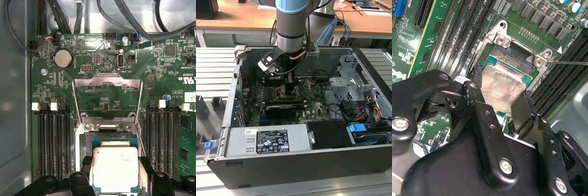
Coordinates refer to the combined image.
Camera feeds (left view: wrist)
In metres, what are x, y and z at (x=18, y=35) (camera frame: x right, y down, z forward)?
(-0.084, -0.066, 0.174)

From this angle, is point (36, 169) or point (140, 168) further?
point (36, 169)

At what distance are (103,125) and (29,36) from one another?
13.3cm

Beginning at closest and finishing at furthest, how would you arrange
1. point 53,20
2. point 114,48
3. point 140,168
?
1. point 140,168
2. point 114,48
3. point 53,20

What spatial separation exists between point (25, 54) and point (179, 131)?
0.191 m

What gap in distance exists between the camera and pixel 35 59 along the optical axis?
194mm

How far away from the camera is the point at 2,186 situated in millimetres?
148

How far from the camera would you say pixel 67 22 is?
207 mm

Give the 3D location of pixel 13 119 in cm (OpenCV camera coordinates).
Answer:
(-8.4, 2.2, 16.6)

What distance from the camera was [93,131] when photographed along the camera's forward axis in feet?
0.603

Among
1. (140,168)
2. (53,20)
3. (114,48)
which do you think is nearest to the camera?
(140,168)

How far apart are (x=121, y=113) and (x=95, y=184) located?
0.255ft

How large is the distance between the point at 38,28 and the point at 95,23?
7.1 centimetres

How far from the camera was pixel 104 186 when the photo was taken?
153 mm

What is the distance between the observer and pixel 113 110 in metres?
0.186

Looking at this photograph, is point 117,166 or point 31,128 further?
point 31,128

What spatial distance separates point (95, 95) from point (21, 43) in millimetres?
93

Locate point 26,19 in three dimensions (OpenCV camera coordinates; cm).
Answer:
(-8.1, -8.9, 18.8)

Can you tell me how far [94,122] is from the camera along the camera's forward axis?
0.183m

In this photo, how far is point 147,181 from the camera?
11.3cm

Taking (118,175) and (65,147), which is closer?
(118,175)

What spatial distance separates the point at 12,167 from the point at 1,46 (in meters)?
0.115

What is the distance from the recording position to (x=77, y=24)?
0.205m
